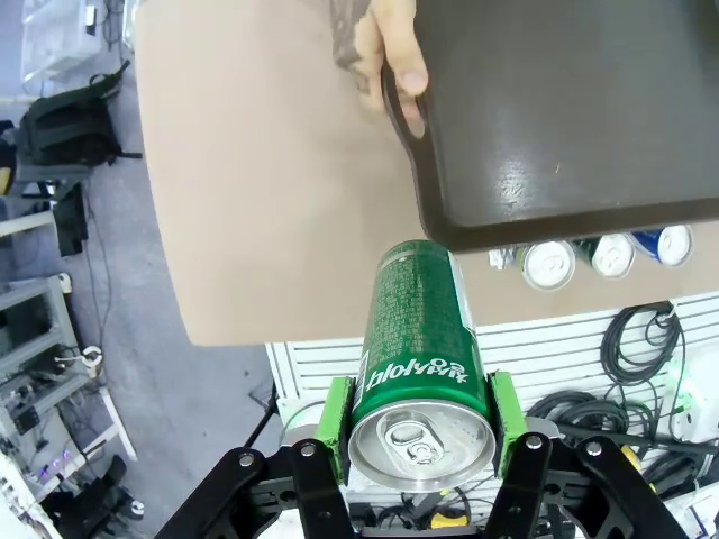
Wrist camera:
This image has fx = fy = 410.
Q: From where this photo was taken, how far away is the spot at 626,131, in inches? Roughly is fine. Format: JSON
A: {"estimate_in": 12}
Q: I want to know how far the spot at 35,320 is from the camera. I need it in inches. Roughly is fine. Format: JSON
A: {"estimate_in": 67}
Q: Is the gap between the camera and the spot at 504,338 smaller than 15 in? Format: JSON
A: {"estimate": false}
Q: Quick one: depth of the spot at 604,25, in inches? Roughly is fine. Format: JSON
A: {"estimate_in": 11}
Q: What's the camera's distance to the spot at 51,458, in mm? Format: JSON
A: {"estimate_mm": 2023}
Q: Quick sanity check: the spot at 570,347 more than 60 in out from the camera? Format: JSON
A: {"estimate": false}
